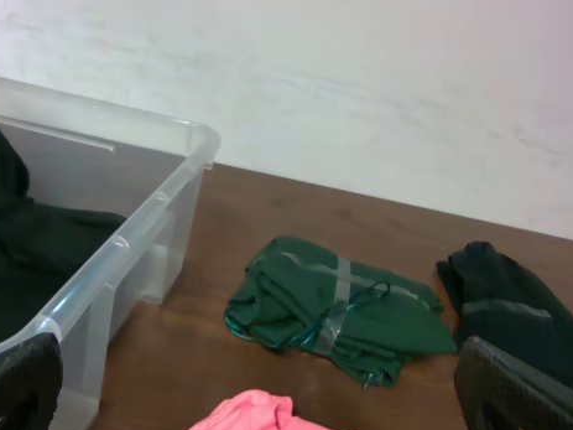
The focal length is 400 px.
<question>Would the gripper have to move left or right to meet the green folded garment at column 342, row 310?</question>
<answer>right</answer>
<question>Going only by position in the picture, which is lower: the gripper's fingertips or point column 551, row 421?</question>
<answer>point column 551, row 421</answer>
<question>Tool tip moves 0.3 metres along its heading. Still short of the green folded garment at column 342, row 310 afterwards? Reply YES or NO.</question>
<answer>NO</answer>
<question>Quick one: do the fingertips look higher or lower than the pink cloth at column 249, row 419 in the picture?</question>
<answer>higher</answer>
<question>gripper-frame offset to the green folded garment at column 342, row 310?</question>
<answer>right 2.6 inches; down 4.8 inches; forward 7.3 inches</answer>
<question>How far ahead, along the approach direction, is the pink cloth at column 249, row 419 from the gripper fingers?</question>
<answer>3.6 inches</answer>
